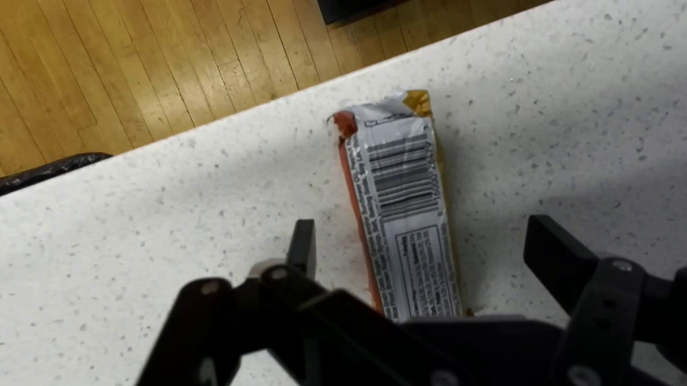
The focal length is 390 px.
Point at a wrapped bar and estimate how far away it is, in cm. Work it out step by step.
Pixel: (403, 215)
Endpoints: (356, 219), (445, 201)
Size in the image = sqrt((445 - 356)^2 + (219 - 201)^2) = 91 px
Actual size: about 3.7 cm
Depth = focal length * actual size / size in the image = 390 * 3.7 / 91 = 15.9 cm
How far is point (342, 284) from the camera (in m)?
0.193
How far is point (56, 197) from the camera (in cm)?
18.0
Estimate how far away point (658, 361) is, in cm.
20.5
